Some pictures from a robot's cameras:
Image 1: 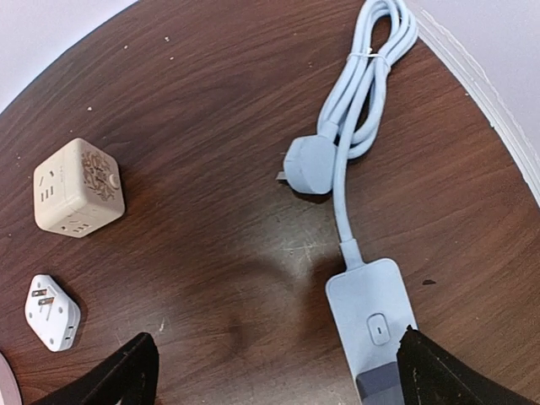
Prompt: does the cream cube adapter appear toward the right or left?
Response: Left.

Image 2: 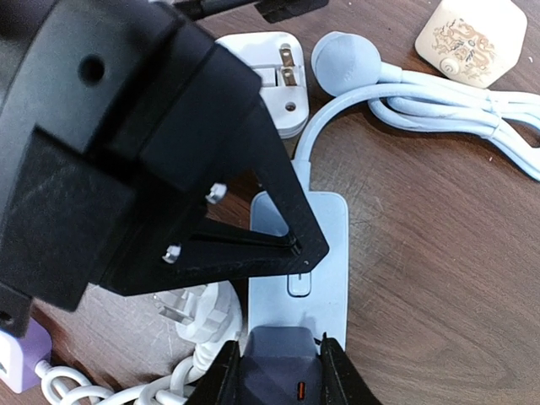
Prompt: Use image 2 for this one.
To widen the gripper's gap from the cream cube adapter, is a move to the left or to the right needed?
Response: Left.

